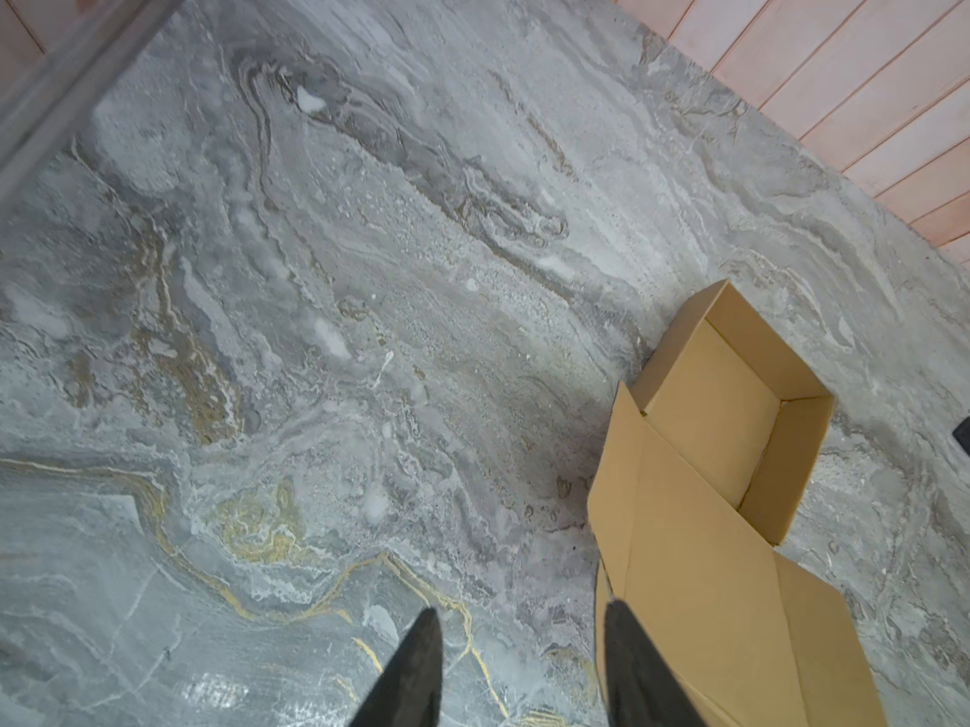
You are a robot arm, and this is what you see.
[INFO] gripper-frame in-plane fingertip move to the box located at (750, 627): Right: 5.4 inches, down: 5.7 inches
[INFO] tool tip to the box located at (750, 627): 8.8 inches
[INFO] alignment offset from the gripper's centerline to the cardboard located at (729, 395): Right: 8.1 inches, down: 4.1 inches
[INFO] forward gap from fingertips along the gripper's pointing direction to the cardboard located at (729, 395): 11.9 inches
